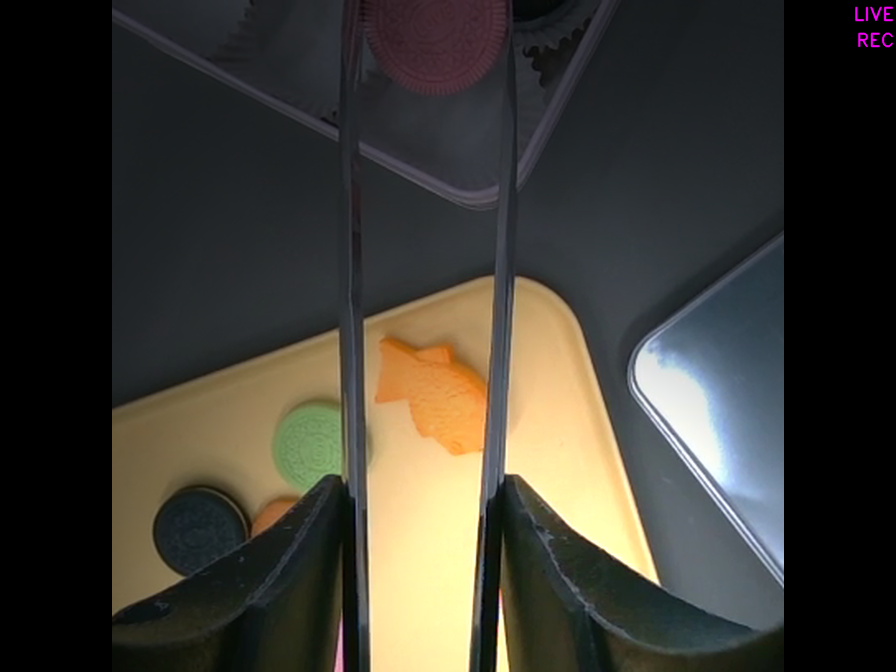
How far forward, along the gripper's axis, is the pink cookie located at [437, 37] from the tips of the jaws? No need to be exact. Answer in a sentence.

The forward offset of the pink cookie located at [437, 37] from the gripper's fingertips along the gripper's pointing direction is 82 millimeters.

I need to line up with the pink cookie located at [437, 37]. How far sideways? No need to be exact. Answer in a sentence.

The lateral offset of the pink cookie located at [437, 37] from the gripper fingertips is 3 millimeters to the right.

